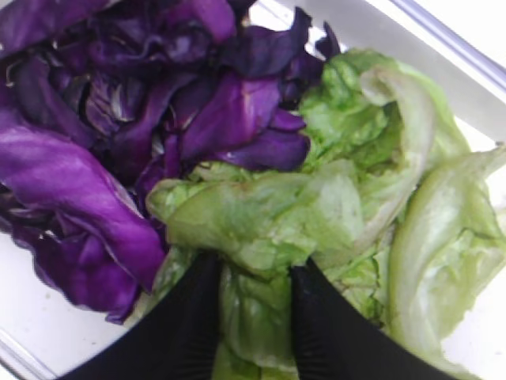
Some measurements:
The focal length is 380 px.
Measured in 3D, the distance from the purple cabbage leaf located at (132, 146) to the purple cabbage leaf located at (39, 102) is 0.032 m.
